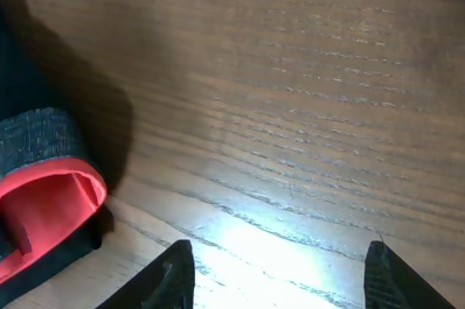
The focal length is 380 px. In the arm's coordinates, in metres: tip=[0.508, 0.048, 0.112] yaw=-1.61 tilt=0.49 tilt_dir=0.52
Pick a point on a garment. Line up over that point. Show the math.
Garment: at (7, 184)
Going straight down, the gripper lands at: (339, 191)
Gap right in the image ≈ -0.177 m
Gap up in the image ≈ 0.002 m
Image right, in the arm's axes = (cos(yaw), sin(yaw)) = (cos(-1.61), sin(-1.61)) = (-0.039, -0.999)
Image up, in the arm's axes = (-sin(yaw), cos(yaw)) = (0.999, -0.039)
Move = gap right × image right + gap up × image up = -0.177 × (-0.039, -0.999) + 0.002 × (0.999, -0.039) = (0.009, 0.177) m
Goal = tip + move = (0.508, 0.048) + (0.009, 0.177) = (0.517, 0.225) m
Length of the move = √(0.009² + 0.177²) = 0.177 m
Already lined up (within 0.02 m)? 0.177 ≥ 0.02, so no
